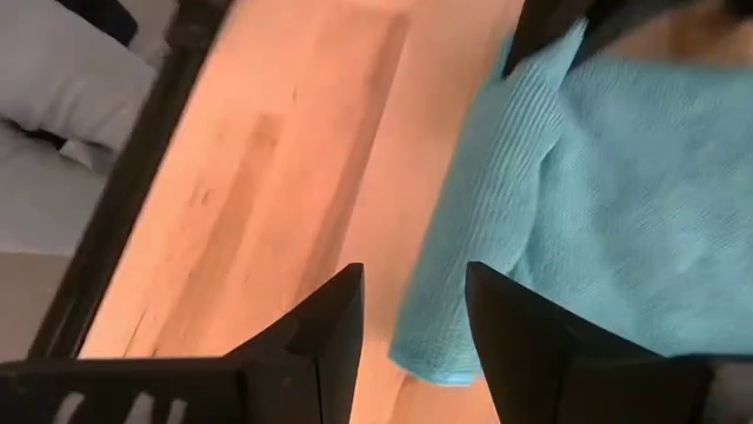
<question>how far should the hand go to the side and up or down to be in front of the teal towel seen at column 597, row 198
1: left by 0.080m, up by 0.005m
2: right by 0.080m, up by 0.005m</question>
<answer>2: right by 0.080m, up by 0.005m</answer>
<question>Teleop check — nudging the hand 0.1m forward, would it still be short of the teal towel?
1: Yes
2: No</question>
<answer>2: No</answer>
